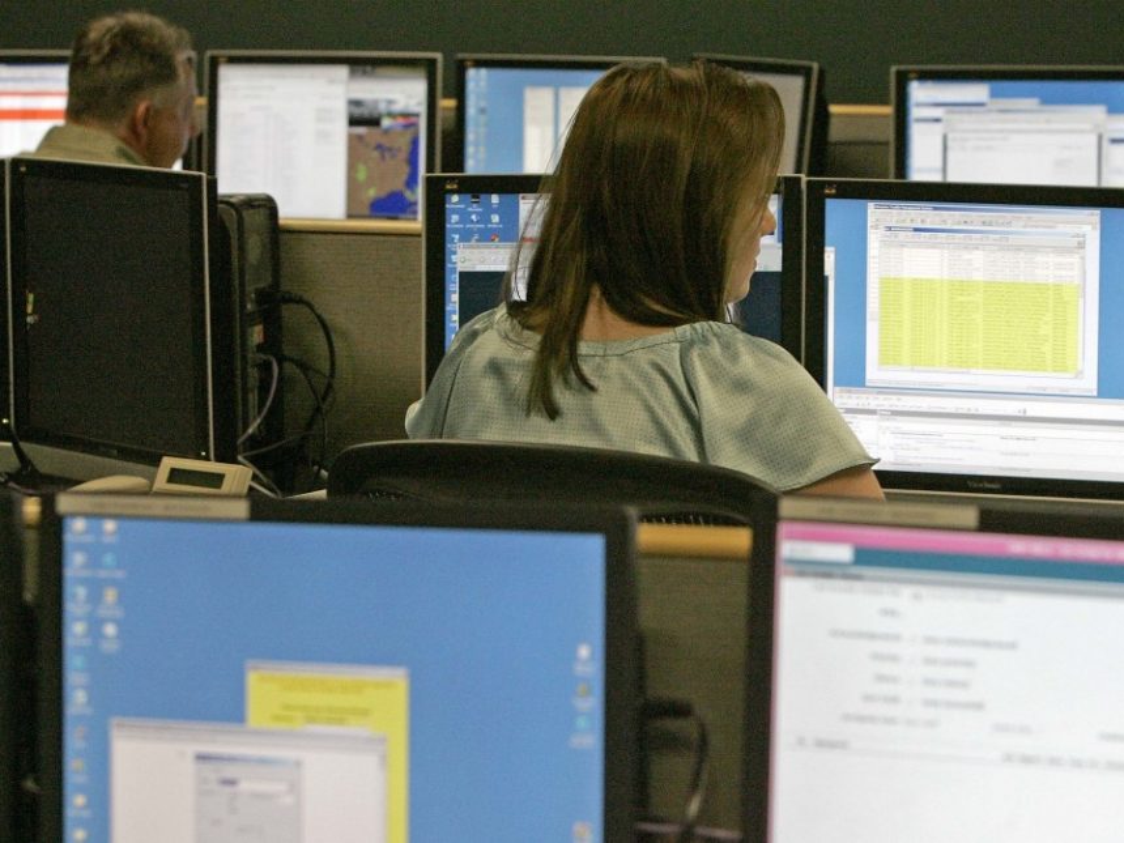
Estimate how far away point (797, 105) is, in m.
7.316
